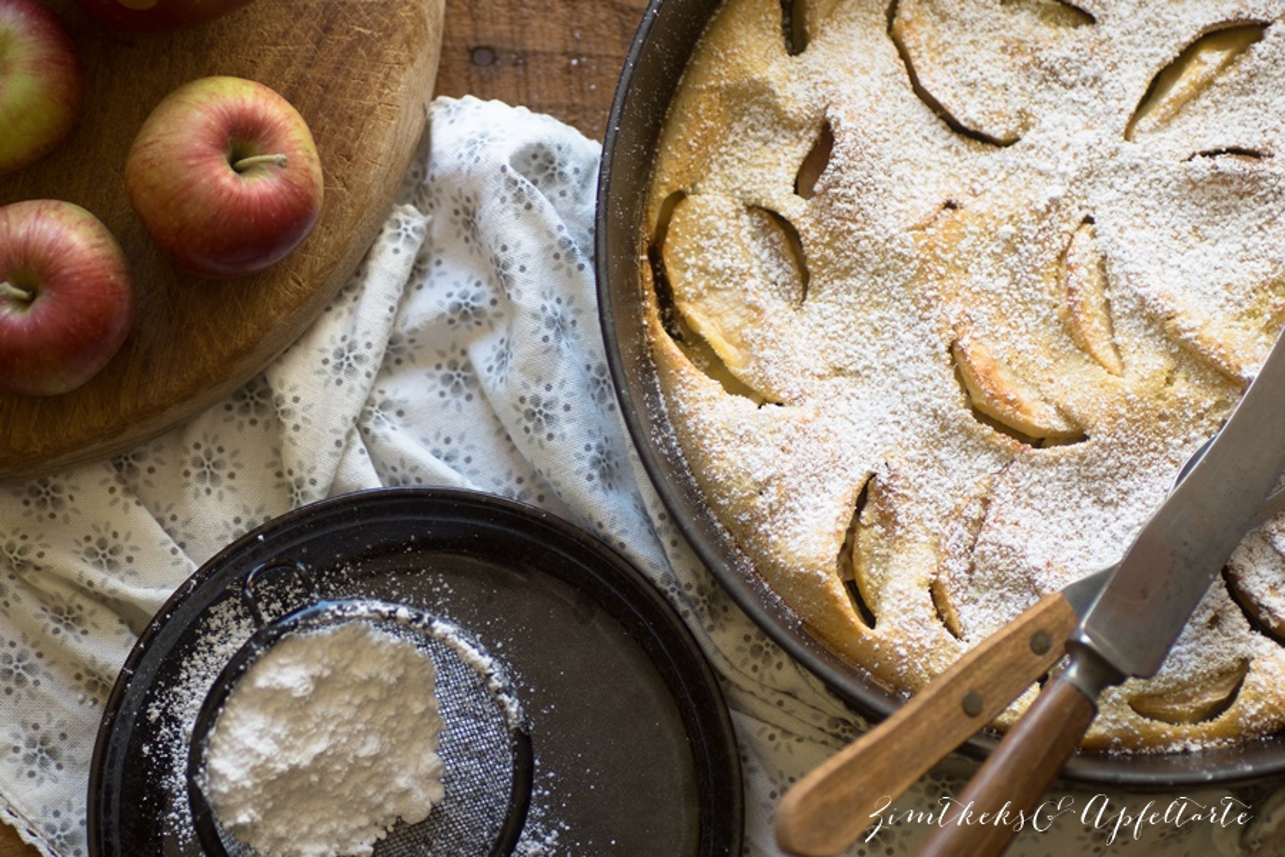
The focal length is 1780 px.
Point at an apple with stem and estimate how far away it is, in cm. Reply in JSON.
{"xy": [224, 176], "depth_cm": 59.1}
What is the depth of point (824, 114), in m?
0.60
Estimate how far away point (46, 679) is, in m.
0.63
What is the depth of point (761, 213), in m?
0.60
